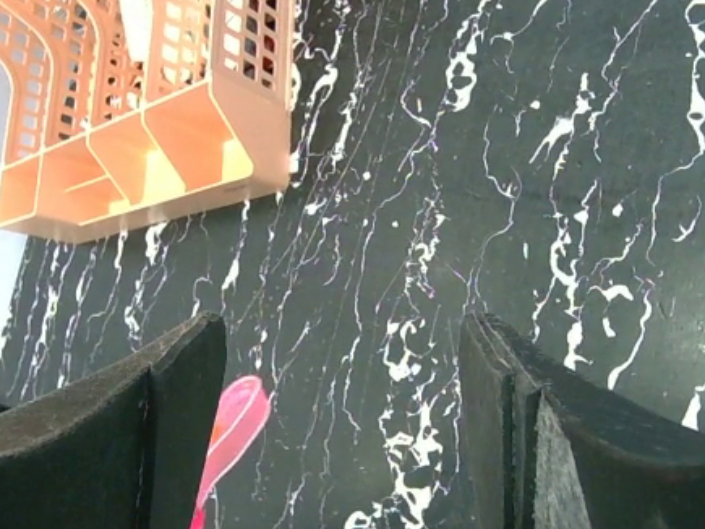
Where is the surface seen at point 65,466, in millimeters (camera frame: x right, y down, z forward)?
(-31, 22, 71)

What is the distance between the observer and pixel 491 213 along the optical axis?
41.3 cm

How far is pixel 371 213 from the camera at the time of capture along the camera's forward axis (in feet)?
1.550

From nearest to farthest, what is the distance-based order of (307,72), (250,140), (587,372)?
1. (587,372)
2. (250,140)
3. (307,72)

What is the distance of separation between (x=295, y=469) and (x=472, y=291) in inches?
7.51

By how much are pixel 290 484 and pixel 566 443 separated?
43.2 cm

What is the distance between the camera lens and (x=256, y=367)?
0.519 m

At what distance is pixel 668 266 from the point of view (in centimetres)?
34.1

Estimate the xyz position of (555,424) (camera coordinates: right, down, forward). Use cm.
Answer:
(2.6, 2.0, 8.0)

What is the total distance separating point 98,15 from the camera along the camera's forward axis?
0.588 metres

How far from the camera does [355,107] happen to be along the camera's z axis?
0.501 m

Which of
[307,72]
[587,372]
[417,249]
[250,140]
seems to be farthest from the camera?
[307,72]

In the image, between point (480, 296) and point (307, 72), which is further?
point (307, 72)

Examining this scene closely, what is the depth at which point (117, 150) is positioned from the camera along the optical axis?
1.916 feet

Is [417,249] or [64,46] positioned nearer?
[417,249]

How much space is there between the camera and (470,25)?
44.8 centimetres

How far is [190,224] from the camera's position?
0.602 meters

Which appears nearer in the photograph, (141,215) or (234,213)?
(234,213)

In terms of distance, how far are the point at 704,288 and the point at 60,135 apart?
0.591 m

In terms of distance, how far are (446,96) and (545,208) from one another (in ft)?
0.382

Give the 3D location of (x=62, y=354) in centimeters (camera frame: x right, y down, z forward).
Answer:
(-31.3, 9.7, 69.9)

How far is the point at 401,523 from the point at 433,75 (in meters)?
0.310

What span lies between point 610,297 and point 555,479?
0.999ft
